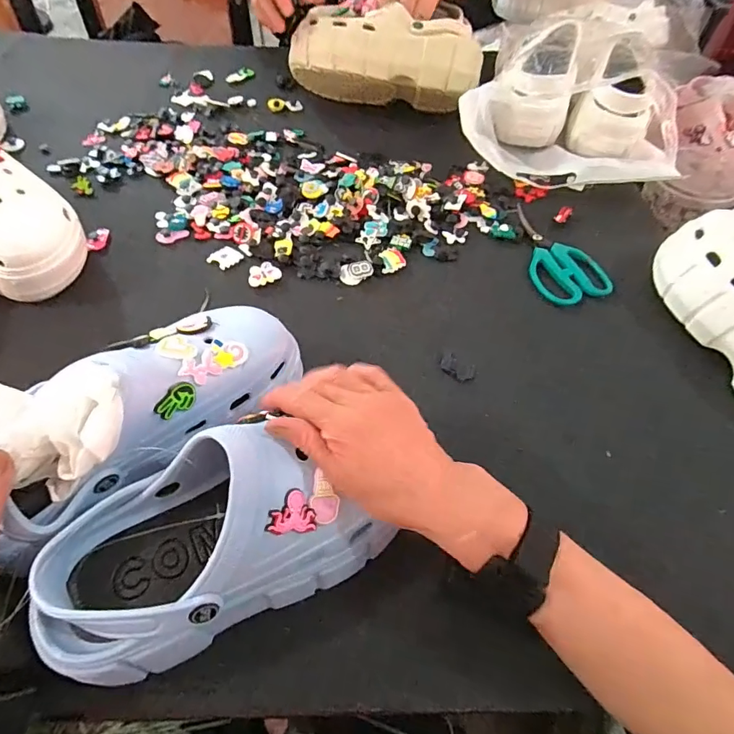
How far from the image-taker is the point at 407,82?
648 millimetres

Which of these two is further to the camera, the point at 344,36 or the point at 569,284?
the point at 344,36

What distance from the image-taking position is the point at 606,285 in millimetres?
517

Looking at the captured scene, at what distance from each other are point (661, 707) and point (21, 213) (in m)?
0.623

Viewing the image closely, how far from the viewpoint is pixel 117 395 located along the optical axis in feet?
0.942

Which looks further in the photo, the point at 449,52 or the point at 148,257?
the point at 449,52

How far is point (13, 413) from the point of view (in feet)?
0.907

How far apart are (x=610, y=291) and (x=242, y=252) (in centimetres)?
41.4

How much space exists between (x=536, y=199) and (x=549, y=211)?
0.108ft

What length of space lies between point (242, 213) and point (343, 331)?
20.6cm

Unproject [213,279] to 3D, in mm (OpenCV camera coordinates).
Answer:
(-168, -96, 510)

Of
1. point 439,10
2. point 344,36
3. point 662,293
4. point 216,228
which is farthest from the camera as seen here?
point 439,10

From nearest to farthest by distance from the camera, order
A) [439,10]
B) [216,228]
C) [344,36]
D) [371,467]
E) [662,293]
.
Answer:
[371,467] → [662,293] → [216,228] → [344,36] → [439,10]

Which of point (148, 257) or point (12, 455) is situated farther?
point (148, 257)

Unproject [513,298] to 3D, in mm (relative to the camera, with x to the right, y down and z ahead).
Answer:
(162, -76, 515)

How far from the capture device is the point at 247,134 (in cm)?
65.7

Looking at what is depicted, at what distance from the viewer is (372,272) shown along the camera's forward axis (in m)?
0.511

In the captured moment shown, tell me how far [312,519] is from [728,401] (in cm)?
42.3

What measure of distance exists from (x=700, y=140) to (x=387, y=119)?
51.8 cm

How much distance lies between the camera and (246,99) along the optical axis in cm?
72.5

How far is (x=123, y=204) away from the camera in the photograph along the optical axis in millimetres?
576

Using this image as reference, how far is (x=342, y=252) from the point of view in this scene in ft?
1.745

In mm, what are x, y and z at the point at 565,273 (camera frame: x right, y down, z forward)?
(225, -106, 528)
